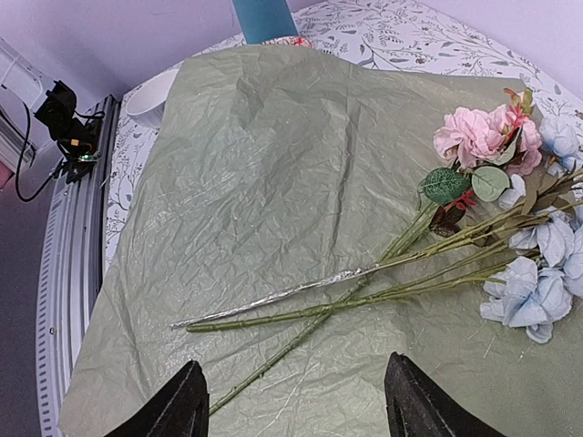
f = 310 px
is the flower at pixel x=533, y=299 on the left or right of the robot's hand in this shot?
Answer:
right
would the gripper's fingertips end up beyond the flower after going 10 cm forward? Answer yes or no.
Answer:
yes
